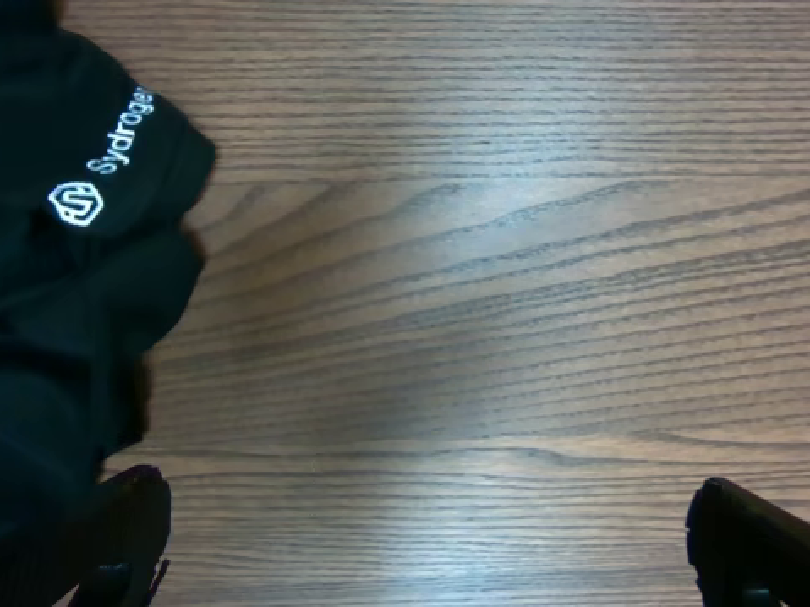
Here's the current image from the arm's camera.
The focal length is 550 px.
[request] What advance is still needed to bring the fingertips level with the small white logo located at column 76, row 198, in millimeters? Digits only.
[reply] 122
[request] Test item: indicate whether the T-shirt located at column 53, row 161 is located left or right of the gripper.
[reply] left
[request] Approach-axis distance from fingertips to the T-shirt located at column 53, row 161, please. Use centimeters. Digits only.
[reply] 12.6
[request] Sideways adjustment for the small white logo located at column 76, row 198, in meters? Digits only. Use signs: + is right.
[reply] -0.128
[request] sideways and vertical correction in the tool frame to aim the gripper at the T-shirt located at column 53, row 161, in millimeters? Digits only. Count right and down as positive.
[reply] -135, -32
